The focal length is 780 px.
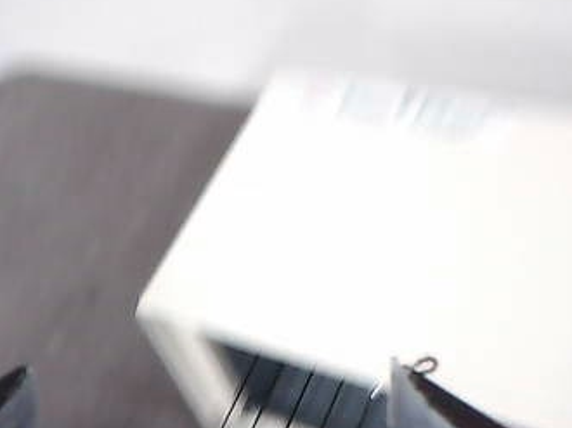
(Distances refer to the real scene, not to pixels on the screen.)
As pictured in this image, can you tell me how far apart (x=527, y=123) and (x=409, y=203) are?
0.093 meters

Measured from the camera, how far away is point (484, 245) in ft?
1.483

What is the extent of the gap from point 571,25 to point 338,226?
30.8 cm

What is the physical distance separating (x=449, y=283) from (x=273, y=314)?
10.0 centimetres

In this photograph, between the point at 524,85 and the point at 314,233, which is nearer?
the point at 314,233

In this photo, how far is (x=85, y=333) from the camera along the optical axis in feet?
2.339

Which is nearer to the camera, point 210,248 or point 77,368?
point 210,248

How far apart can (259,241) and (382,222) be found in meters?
0.076

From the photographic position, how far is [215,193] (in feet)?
1.703

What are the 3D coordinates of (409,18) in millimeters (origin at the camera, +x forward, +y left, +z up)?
(717, -110, 175)

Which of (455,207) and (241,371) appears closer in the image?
(455,207)

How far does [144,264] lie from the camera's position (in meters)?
0.756

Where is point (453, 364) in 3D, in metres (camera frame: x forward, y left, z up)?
(0.408, -0.085, -0.078)

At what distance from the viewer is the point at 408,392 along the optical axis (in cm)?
12.2

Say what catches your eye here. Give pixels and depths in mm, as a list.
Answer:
- oven (484,239): 455 mm

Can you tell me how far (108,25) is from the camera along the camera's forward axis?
35.05 inches

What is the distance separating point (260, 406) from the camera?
589 mm

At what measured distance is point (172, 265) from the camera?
1.598 feet
